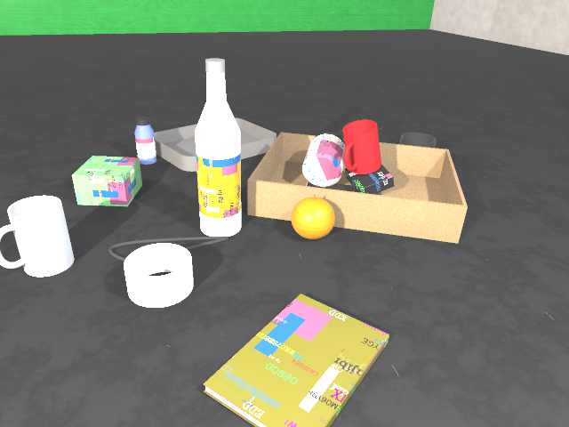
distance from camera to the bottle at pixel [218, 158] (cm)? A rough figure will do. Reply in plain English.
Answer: 74 centimeters, roughly.
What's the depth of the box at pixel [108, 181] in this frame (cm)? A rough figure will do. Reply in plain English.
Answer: The camera is 87 centimeters from the box at pixel [108, 181].
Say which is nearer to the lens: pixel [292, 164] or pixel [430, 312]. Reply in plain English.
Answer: Pixel [430, 312], it seems.
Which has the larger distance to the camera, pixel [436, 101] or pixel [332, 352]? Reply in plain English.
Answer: I think pixel [436, 101].
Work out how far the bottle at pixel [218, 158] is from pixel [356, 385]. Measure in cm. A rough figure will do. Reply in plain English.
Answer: Around 41 centimeters, point to point.
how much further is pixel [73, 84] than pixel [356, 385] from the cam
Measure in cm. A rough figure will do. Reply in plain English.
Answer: 124 centimeters behind.
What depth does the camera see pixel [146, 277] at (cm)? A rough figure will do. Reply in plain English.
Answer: 62 centimeters, roughly.
